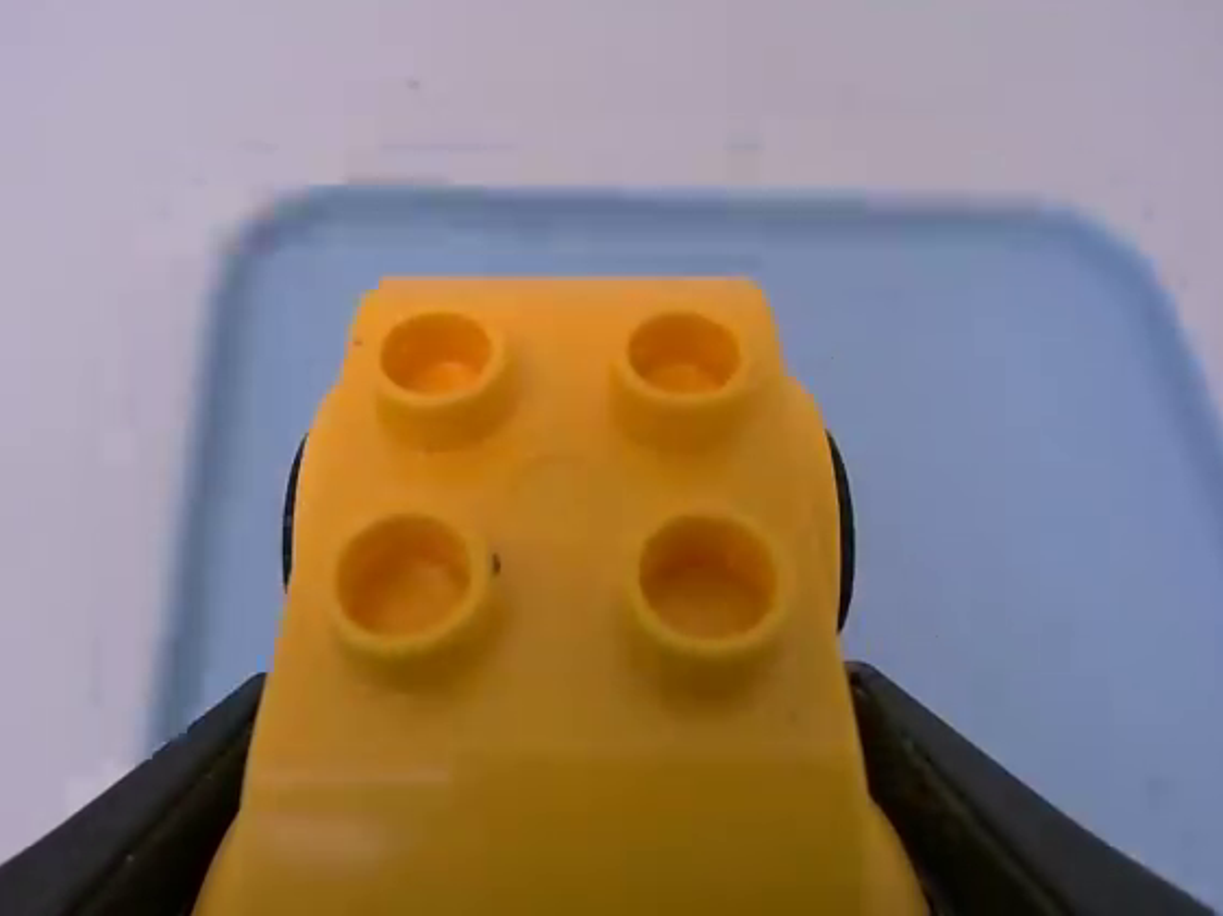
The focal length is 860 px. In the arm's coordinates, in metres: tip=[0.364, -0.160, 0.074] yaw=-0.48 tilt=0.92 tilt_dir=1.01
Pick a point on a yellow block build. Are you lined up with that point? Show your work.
Yellow block build: at (547, 603)
Spot straight below the gripper: (561, 716)
Error right in the image ≈ -0.004 m
Error up in the image ≈ 0.005 m
Image right, in the arm's axes = (cos(yaw), sin(yaw)) = (cos(-0.48), sin(-0.48)) = (0.887, -0.462)
Image up, in the arm's axes = (-sin(yaw), cos(yaw)) = (0.462, 0.887)
Move = error right · image right + error up · image up = -0.004 · (0.887, -0.462) + 0.005 · (0.462, 0.887) = (-0.001, 0.006) m
Target = tip + move = (0.364, -0.160) + (-0.001, 0.006) = (0.363, -0.154) m
Length of the move = √((-0.001)² + 0.006²) = 0.006 m
Lined up (within 0.02 m)? 0.006 < 0.02, so yes
